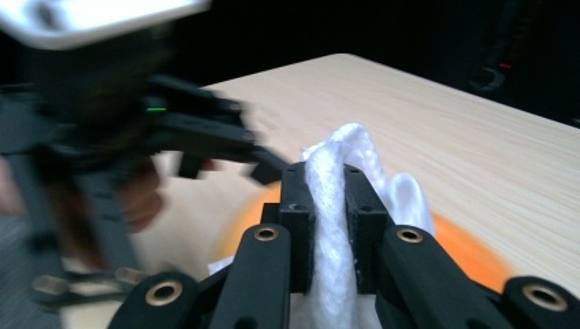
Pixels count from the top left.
Prompt: Distance of the surface at <240, 124> relative to the white tissue at <335, 206>? Reply in plain English.
Response: approx 10.4 cm

Prompt: Identify whichever of the white tissue at <335, 206> and the surface at <240, 124> lies farther from the camera. Reply in plain English.
Response: The surface at <240, 124> lies farther out.

Prompt: How far does the surface at <360, 270> lie from the point of view of this shot? Reply in plain English.
Response: About 7.7 cm.

Prompt: Distance of the surface at <556, 18> relative to the surface at <360, 270>? Reply in plain English.
Response: Roughly 182.6 cm in a straight line.

Prompt: Compute the depth of the surface at <467, 178> in camera coordinates. Reply in plain English.
Response: Approximately 32.0 cm.

Prompt: Which sits in front relative to the camera, the surface at <167, 269> or the surface at <48, 243>? Reply in plain English.
Response: I'd say the surface at <48, 243>.

Prompt: Depth reading at the surface at <118, 117>? Reply in plain English.
Response: 13.5 cm, roughly.

